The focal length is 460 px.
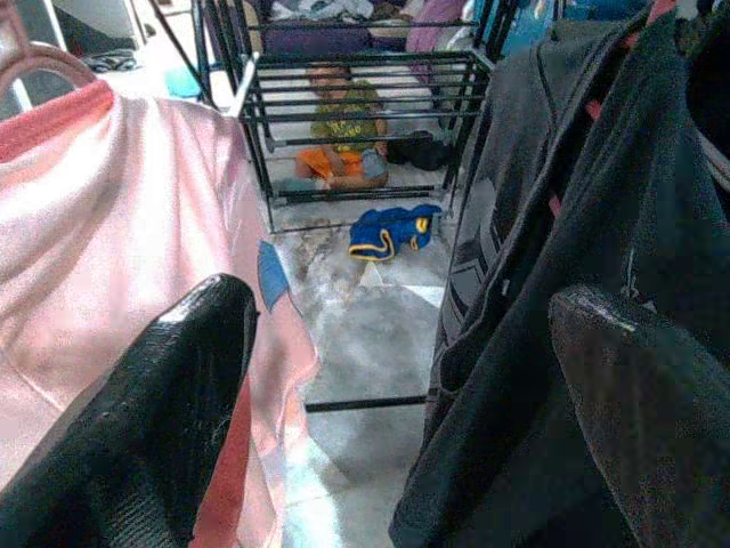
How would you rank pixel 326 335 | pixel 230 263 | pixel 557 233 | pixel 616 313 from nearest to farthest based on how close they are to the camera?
pixel 616 313 → pixel 557 233 → pixel 230 263 → pixel 326 335

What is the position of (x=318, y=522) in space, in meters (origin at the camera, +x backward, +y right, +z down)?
(-0.769, -0.079, 0.421)

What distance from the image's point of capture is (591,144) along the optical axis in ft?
0.694

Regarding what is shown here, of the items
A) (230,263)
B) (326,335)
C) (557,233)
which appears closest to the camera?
(557,233)

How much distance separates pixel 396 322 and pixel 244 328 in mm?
985

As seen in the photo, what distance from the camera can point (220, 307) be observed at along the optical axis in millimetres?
83

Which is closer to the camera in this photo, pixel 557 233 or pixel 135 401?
pixel 135 401

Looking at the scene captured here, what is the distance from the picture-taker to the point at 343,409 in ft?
2.951

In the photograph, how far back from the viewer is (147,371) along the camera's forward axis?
64 millimetres

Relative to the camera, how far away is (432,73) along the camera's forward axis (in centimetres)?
108.0

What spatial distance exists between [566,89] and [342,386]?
78.4cm

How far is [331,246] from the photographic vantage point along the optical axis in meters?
1.279

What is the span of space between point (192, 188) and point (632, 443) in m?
0.273

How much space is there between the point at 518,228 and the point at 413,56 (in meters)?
0.903

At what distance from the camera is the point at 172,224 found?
273 millimetres

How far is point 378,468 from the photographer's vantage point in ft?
2.737

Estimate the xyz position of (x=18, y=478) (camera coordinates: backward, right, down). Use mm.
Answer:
(-55, -41, 25)

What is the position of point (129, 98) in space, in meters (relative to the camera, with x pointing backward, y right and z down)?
(-0.283, -0.146, -0.105)

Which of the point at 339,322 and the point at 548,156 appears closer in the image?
the point at 548,156

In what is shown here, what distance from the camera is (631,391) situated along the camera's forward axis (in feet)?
0.245

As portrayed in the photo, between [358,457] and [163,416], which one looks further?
[358,457]

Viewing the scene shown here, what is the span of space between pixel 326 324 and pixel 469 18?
1087mm

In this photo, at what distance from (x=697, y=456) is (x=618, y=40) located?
0.212 m
